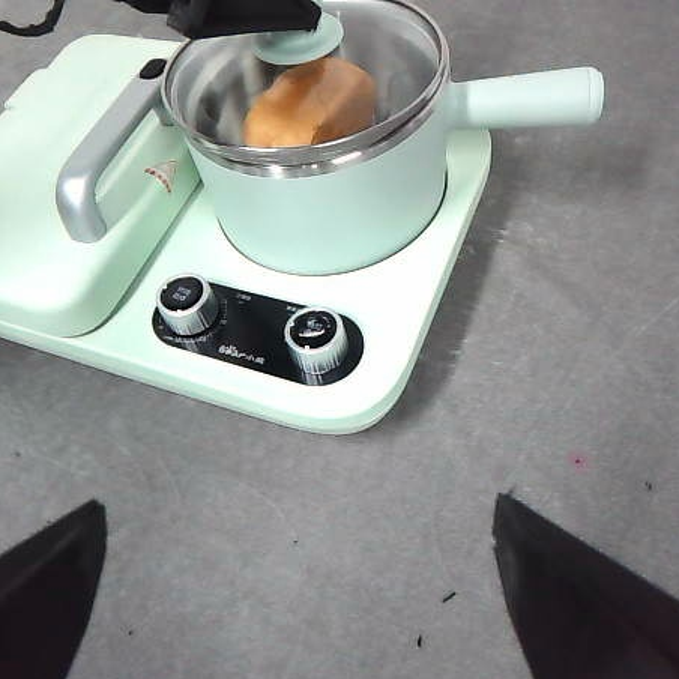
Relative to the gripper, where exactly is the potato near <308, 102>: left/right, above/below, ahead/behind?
right by 5 millimetres / up by 68 millimetres / forward by 295 millimetres
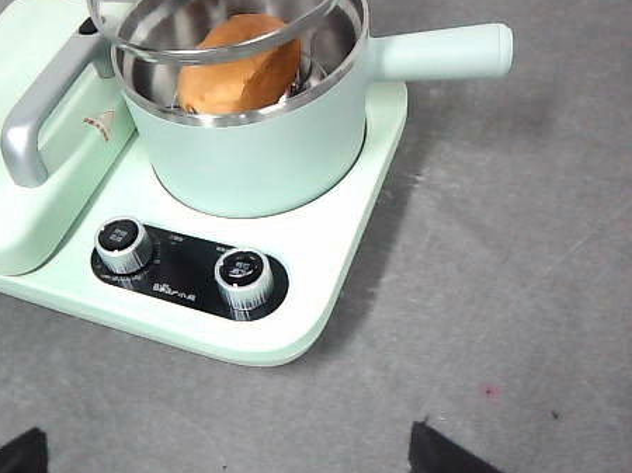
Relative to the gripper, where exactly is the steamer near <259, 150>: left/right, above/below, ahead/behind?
right by 18 millimetres / up by 19 millimetres / forward by 263 millimetres
